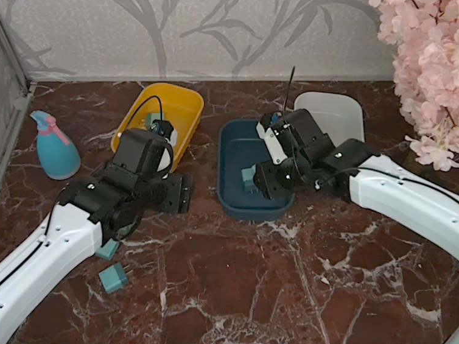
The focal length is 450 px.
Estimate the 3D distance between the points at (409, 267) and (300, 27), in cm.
61.6
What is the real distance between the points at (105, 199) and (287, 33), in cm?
75.5
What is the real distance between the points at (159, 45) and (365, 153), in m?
0.718
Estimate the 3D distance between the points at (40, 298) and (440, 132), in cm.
57.1
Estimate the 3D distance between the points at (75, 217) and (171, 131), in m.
0.256
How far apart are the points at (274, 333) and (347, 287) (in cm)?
17.2
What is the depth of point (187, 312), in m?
0.849
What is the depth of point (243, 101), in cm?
118.7
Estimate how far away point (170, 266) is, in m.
0.903
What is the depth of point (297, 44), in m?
1.195
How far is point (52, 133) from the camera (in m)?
0.919
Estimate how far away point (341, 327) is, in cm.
82.9
